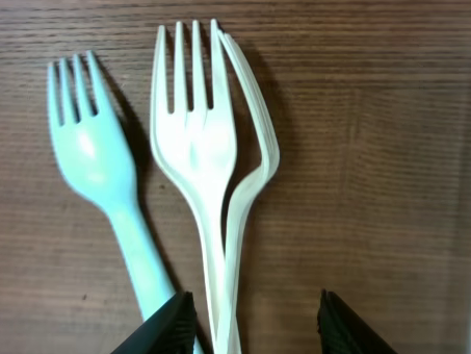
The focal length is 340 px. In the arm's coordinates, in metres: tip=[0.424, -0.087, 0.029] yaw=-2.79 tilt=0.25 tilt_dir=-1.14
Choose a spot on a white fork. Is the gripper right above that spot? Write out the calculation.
White fork: at (192, 134)
Going straight down, the gripper lands at: (259, 251)
Gap right in the picture: about -0.021 m
Gap up in the picture: about 0.046 m
Picture right, in the arm's axes = (cos(yaw), sin(yaw)) = (cos(-2.79), sin(-2.79)) = (-0.939, -0.344)
Picture up, in the arm's axes = (-sin(yaw), cos(yaw)) = (0.344, -0.939)
Move = gap right * picture right + gap up * picture up = -0.021 * (-0.939, -0.344) + 0.046 * (0.344, -0.939) = (0.036, -0.036) m
Goal = tip + move = (0.424, -0.087) + (0.036, -0.036) = (0.460, -0.123) m
Length of the move = sqrt(0.036^2 + (-0.036)^2) = 0.051 m
Lined up (within 0.02 m)? 0.051 >= 0.02, so no
